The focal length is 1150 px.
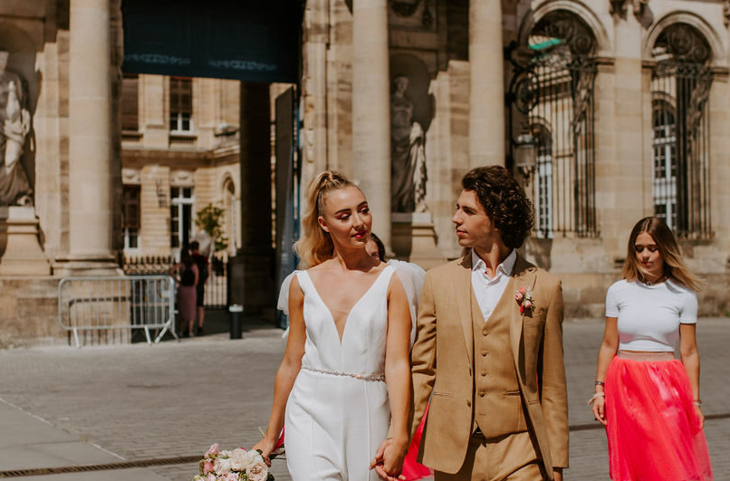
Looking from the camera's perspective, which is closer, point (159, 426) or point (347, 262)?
point (347, 262)

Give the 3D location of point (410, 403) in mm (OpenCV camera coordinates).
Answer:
(174, 622, 4390)

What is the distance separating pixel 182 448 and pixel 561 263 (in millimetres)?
16211

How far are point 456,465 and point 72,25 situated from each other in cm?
1586

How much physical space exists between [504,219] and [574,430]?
637 centimetres

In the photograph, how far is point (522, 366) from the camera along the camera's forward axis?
4.40 metres

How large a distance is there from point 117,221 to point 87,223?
3.29 ft

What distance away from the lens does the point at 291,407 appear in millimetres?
4439

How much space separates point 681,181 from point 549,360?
76.8 feet

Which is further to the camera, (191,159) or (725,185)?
(191,159)

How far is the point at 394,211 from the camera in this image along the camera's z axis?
73.9ft

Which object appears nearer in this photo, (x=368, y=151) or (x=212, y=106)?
(x=368, y=151)

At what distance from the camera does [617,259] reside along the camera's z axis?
81.4 ft

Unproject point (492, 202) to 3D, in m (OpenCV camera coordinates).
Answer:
(0.49, -0.15, 4.46)

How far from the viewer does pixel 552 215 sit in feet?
81.3

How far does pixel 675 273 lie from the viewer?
630 centimetres

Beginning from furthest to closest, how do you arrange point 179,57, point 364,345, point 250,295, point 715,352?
point 250,295
point 179,57
point 715,352
point 364,345

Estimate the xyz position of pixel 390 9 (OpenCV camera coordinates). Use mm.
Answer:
(503, -4518, 22614)

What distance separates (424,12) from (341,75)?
242 cm

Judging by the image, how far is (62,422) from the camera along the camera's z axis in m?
10.5

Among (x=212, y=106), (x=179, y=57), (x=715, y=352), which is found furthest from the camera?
(x=212, y=106)

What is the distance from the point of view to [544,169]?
26591 mm

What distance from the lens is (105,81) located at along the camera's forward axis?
61.6ft
